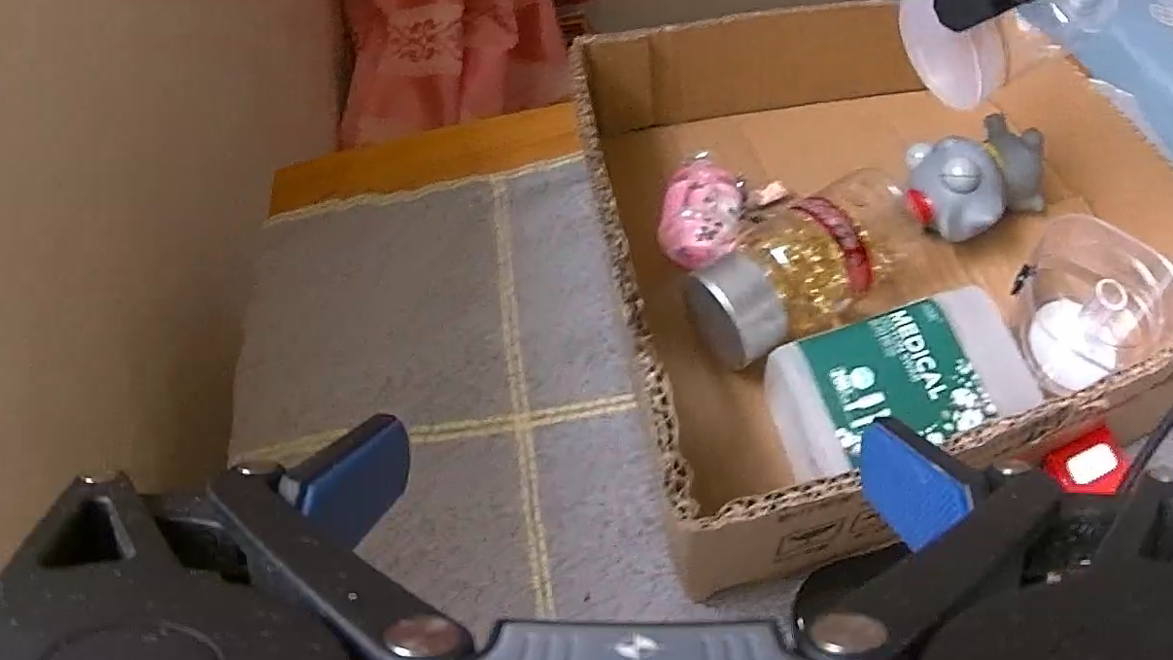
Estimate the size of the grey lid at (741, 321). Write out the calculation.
True size: about 3.7 cm
Edges: (711, 263), (761, 357)
Size in pixels = sqrt((761 - 711)^2 + (357 - 263)^2) = 106 px
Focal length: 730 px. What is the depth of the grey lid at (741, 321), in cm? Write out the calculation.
Depth = focal length * true size / size in pixels = 730 * 3.7 / 106 = 25.5 cm
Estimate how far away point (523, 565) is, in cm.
24.1
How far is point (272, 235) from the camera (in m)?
0.355
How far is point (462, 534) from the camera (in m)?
0.248
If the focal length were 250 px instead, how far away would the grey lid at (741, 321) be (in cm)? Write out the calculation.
Depth = focal length * true size / size in pixels = 250 * 3.7 / 106 = 8.7 cm
